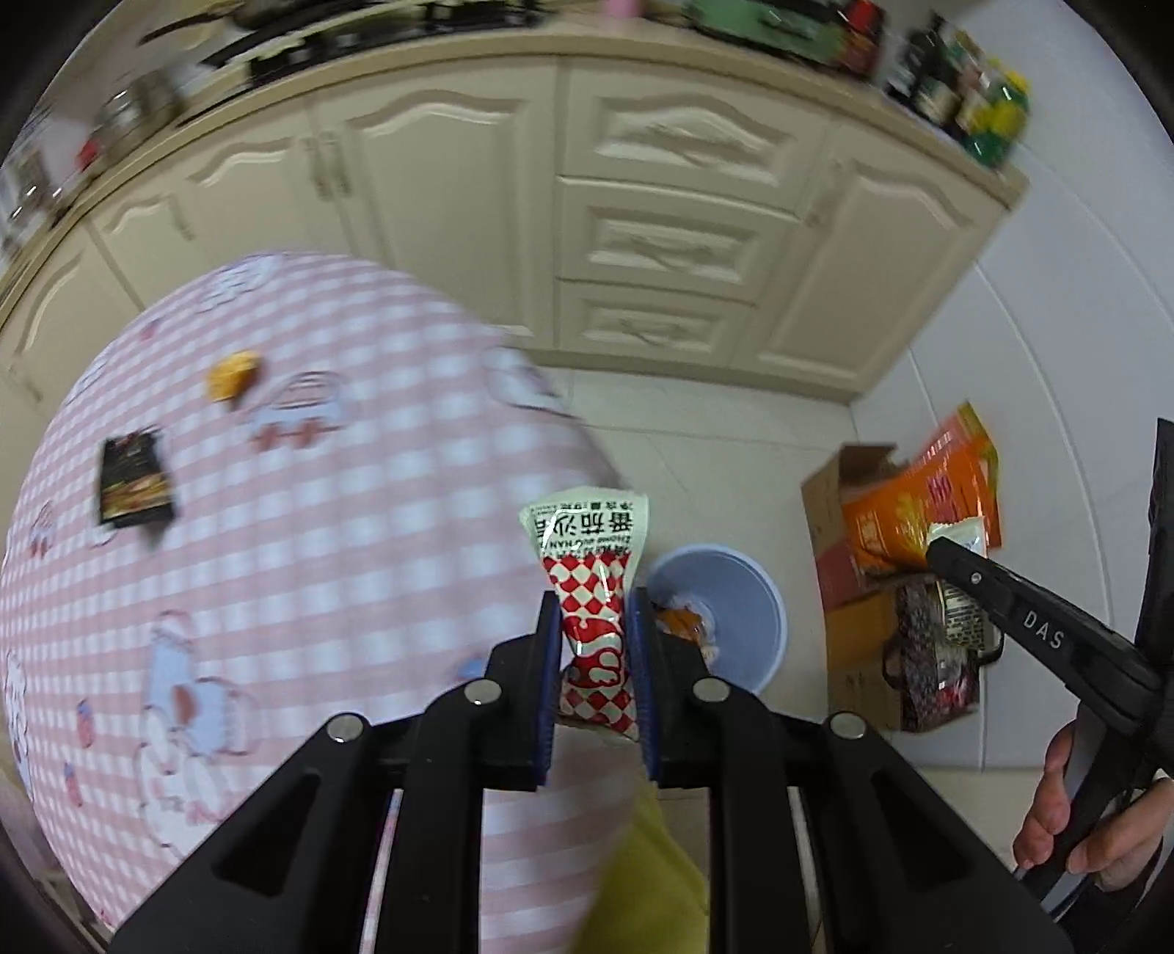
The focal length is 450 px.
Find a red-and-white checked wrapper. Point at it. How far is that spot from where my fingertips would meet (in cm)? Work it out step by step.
Where the fingertips would meet: at (590, 608), depth ~ 13.1 cm
Red-and-white checked wrapper: at (588, 534), depth ~ 12.1 cm
Ahead = object depth - fingertip depth = 12.1 - 13.1 = -1.0 cm
Right of the fingertips ~ 0.0 cm
Down from the fingertips ~ -2.3 cm
Total distance = sqrt(ahead**2 + right**2 + down**2) = sqrt((-1.0)**2 + 0.0**2 + (-2.3)**2) = 2.5 cm
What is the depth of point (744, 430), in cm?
105.5
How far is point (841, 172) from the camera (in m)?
0.507
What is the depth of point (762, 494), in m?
0.994
